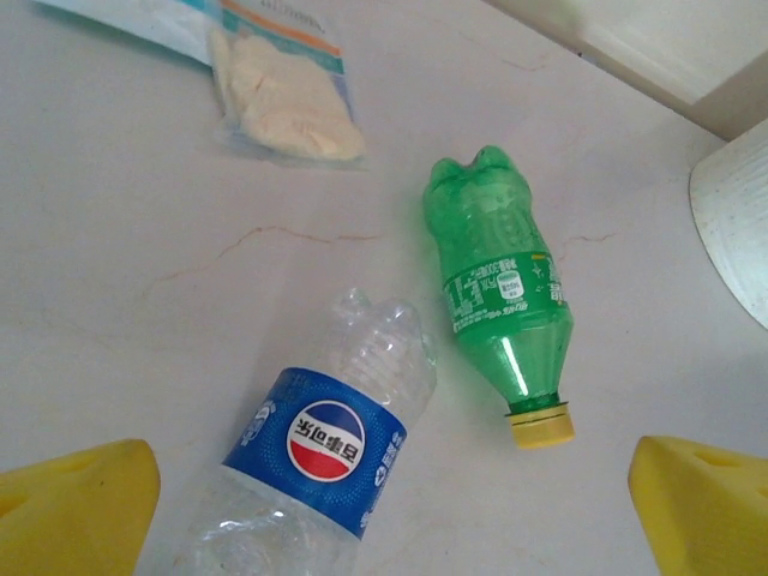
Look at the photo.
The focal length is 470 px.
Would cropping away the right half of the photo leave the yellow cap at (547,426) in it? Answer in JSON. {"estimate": "no"}
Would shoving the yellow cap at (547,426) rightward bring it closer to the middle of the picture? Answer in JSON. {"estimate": "no"}
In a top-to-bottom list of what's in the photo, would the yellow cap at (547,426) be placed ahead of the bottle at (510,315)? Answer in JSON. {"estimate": "no"}
